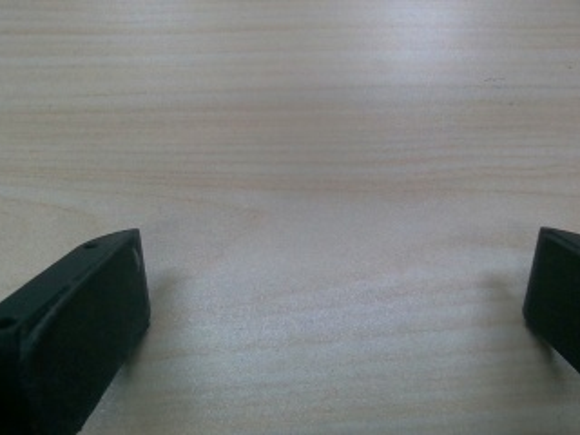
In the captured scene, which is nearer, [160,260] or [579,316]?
[579,316]

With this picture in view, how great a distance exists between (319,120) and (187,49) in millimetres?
57

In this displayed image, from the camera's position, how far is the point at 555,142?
4.76 inches

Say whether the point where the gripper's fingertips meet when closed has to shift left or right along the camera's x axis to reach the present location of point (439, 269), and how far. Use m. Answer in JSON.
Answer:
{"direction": "right", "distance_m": 0.028}

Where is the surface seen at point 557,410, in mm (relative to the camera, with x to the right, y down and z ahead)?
(60, 44, 87)

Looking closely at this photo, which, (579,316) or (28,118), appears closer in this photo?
(579,316)

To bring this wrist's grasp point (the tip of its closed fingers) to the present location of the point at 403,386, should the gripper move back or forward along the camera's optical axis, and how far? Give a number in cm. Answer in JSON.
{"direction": "back", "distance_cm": 2.3}

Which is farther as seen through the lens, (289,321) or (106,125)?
(106,125)

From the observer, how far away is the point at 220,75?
0.136 metres

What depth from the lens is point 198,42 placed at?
14.4cm

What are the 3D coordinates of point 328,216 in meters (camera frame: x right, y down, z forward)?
(0.011, 0.000, 0.111)

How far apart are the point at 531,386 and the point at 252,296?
69 millimetres

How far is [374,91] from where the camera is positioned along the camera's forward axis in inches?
5.18

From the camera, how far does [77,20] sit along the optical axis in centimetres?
15.1

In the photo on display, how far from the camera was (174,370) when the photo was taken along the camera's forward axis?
0.093 meters

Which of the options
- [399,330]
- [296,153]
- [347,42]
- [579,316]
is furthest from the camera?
[347,42]

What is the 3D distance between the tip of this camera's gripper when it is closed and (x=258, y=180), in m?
0.028

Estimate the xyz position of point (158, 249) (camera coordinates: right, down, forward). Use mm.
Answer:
(-36, 9, 107)

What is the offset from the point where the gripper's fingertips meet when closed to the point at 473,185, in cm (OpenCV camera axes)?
(4.2, -1.7, 0.1)

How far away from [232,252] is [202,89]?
0.061m

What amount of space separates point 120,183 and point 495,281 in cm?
10.8

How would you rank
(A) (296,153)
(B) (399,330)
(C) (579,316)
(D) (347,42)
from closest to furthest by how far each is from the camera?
(C) (579,316) < (B) (399,330) < (A) (296,153) < (D) (347,42)

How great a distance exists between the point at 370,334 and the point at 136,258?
0.057 m

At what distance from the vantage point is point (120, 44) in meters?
0.144

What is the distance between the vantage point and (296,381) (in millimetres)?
91

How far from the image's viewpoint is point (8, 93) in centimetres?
13.4

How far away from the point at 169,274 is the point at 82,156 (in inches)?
1.96
